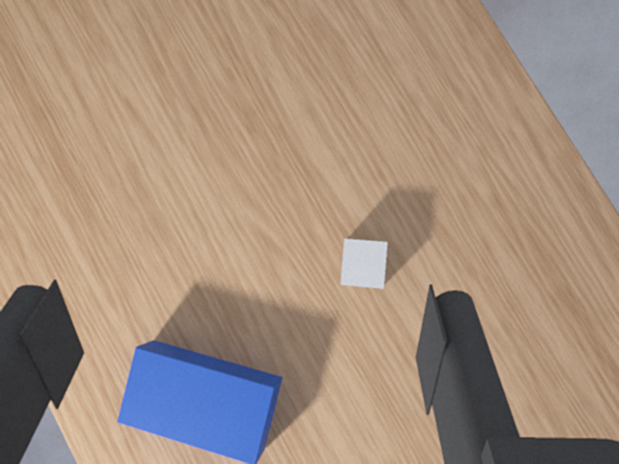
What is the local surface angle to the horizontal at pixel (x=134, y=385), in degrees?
0

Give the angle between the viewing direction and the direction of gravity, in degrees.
8

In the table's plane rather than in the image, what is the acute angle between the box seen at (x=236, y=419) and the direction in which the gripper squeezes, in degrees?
13

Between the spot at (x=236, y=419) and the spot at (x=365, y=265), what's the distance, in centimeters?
16.9

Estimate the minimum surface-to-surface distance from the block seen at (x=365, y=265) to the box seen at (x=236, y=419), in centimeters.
10.2

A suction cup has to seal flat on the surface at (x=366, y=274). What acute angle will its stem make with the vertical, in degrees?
0

